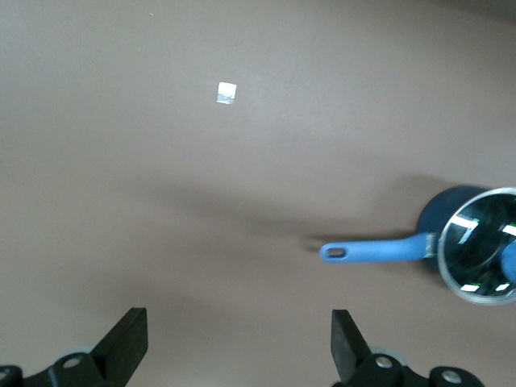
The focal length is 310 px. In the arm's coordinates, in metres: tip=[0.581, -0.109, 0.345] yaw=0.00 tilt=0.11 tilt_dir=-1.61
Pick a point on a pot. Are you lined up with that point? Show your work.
Pot: at (480, 254)
Spot straight below the gripper: (255, 192)
Gap right in the picture ~ 0.329 m
Gap up in the picture ~ -0.083 m
Picture right, in the arm's axes = (cos(yaw), sin(yaw)) = (cos(0.00), sin(0.00)) = (1.000, 0.000)
Picture up, in the arm's axes = (-sin(yaw), cos(yaw)) = (0.000, 1.000)
Move = gap right * picture right + gap up * picture up = 0.329 * (1.000, 0.000) + (-0.083) * (0.000, 1.000) = (0.329, -0.083) m
New position = tip + move = (0.581, -0.109) + (0.329, -0.083) = (0.910, -0.192) m
Length of the move = sqrt(0.329**2 + (-0.083)**2) = 0.339 m
Lined up (within 0.02 m)? 0.339 >= 0.02, so no
